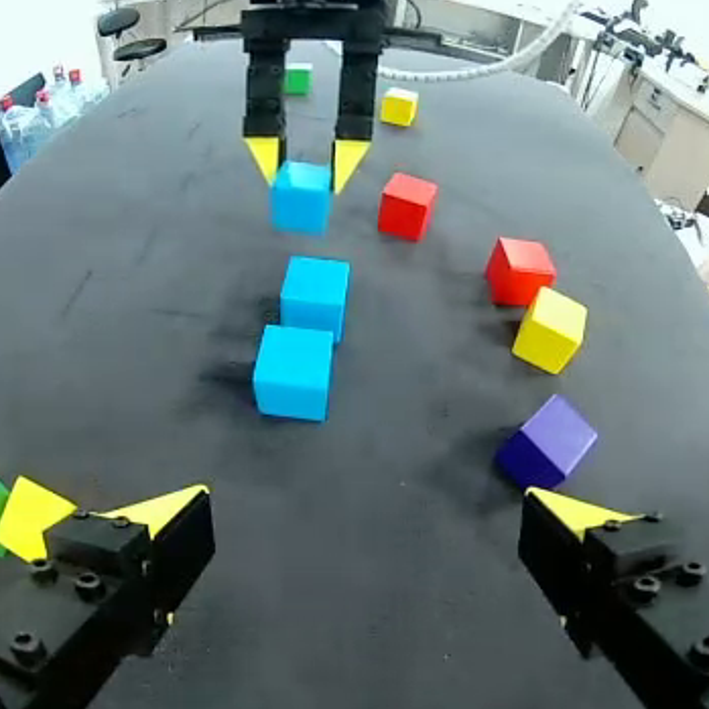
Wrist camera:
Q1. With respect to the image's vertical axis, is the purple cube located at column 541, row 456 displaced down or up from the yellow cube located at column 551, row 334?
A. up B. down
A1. B

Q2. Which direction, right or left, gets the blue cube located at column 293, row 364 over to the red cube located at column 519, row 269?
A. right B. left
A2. A

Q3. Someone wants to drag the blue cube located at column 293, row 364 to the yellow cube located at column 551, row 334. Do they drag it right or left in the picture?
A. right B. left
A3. A

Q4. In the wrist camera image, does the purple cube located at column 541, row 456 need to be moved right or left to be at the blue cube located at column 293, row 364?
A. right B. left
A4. B

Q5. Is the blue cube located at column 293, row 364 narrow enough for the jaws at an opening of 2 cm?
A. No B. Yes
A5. A

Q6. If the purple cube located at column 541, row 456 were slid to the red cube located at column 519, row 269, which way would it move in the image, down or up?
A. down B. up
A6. B

